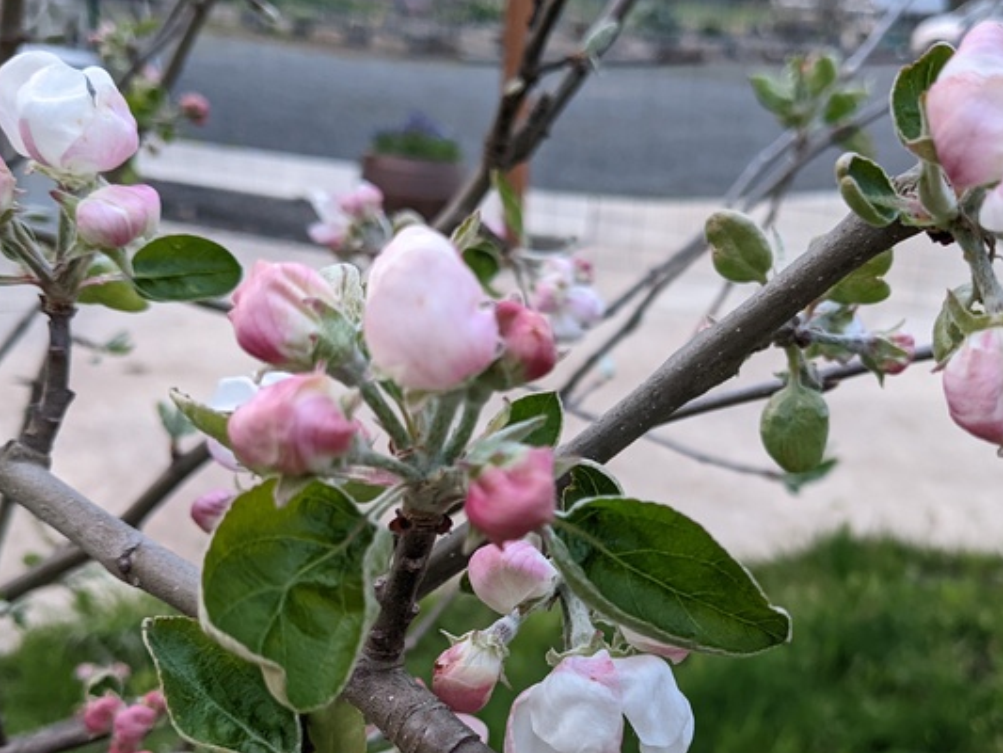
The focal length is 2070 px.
dist the pink flower bud at (981,106) to the green leaf at (663,576): 99 mm
which farther the pink flower bud at (981,106) or the point at (121,202): the point at (121,202)
the point at (646,548) z-depth: 370 mm
the green leaf at (663,576) depth: 371 mm
viewer distance to the point at (375,516): 356 mm
the point at (285,599) camera distance: 350 mm
